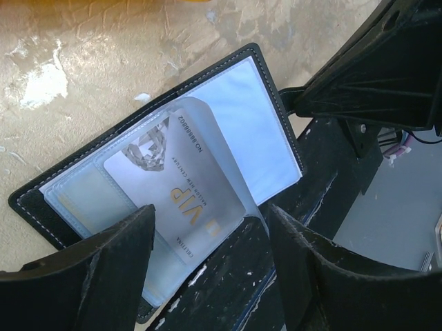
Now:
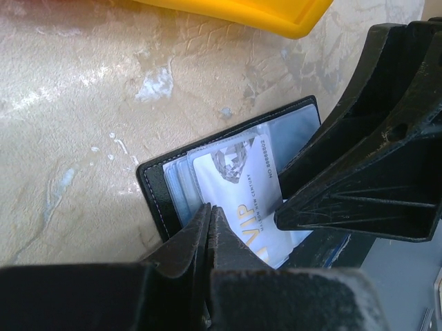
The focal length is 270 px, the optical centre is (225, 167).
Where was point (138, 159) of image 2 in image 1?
[41, 167]
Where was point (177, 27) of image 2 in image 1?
[58, 12]
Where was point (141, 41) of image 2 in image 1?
[12, 38]
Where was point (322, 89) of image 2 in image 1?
[269, 48]
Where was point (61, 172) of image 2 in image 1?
out of view
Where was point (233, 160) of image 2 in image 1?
[150, 148]
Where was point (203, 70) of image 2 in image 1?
[104, 57]
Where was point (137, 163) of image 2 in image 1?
[40, 171]
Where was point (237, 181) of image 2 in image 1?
[162, 168]
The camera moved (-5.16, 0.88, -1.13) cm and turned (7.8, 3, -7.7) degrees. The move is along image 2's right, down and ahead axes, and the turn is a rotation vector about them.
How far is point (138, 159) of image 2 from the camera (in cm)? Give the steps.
Match in image 1: (41, 167)
Lens distortion: small
With the camera's turn undone = (41, 167) rotated by (-7.8, -3, 7.7) degrees = (18, 178)
Disparity in x = 18 - 138 = -120 px
Pixels from centre = 18 - 225 = -207 px
Depth = (focal length * move right - pixels from centre * move ahead) / disparity = (270 * (-5.16) - (-207) * (-1.13)) / (-120) = (-1393.2 - 233.91) / (-120) = -1627.11 / (-120) = 13.6 cm
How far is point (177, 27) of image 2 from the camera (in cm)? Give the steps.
Match in image 1: (58, 12)
Lens distortion: small
With the camera's turn undone = (58, 12) rotated by (-7.8, -3, 7.7) degrees = (70, 33)
Disparity in x = 70 - 177 = -107 px
Pixels from centre = 70 - 225 = -155 px
Depth = (focal length * move right - pixels from centre * move ahead) / disparity = (270 * (-5.16) - (-155) * (-1.13)) / (-107) = (-1393.2 - 175.15) / (-107) = -1568.35 / (-107) = 14.7 cm
